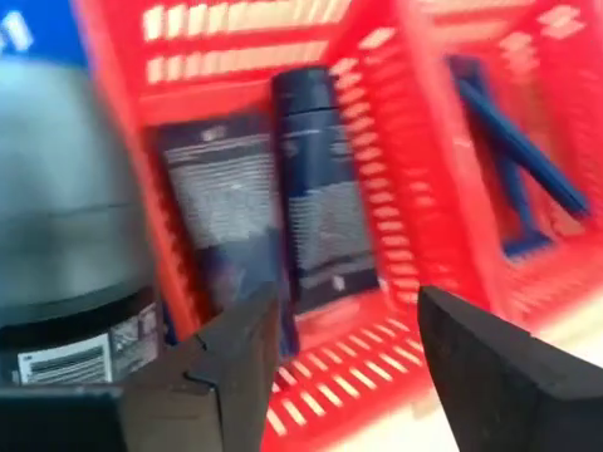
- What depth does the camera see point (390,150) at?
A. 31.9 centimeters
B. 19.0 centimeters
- B
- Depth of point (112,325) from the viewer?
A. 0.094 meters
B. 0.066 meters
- A
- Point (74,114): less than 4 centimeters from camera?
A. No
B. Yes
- A
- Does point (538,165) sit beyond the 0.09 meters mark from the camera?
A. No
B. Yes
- B
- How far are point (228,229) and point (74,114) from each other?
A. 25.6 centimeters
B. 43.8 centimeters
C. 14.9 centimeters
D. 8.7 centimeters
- D
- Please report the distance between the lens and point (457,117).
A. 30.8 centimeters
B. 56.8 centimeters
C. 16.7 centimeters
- C
